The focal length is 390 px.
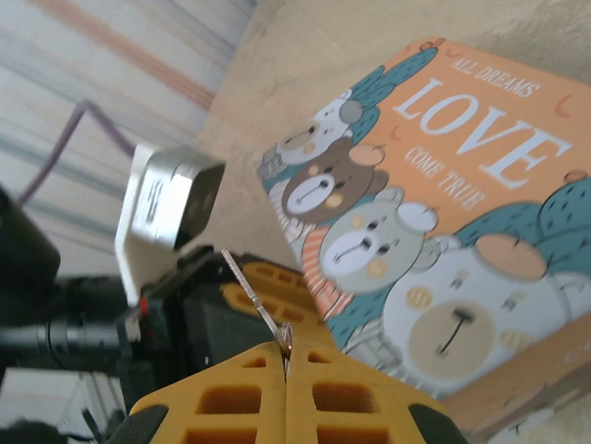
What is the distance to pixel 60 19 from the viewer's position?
58.4 cm

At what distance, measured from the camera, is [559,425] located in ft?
0.563

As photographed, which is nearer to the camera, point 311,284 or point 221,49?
point 311,284

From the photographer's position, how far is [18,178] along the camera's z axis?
583 millimetres

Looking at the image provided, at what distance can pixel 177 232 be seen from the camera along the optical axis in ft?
0.575

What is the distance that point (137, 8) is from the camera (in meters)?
0.643

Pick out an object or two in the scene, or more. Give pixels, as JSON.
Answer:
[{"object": "key", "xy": [251, 297]}]

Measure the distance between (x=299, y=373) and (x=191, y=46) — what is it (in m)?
0.751

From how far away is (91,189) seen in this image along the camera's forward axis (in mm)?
646

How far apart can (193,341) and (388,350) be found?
96 mm

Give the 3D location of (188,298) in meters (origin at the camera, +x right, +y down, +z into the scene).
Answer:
(-0.049, 0.035, 0.178)

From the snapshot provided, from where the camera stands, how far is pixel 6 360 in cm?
21.1

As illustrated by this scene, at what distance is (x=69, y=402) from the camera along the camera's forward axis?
668 mm

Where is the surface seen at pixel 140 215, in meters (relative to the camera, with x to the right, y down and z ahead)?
(-0.071, -0.003, 0.175)

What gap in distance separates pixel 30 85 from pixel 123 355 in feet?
1.919

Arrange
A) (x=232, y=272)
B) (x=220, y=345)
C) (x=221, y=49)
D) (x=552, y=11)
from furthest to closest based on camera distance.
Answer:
(x=221, y=49), (x=552, y=11), (x=232, y=272), (x=220, y=345)

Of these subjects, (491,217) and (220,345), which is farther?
(220,345)

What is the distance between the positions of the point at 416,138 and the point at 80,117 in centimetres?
61.8
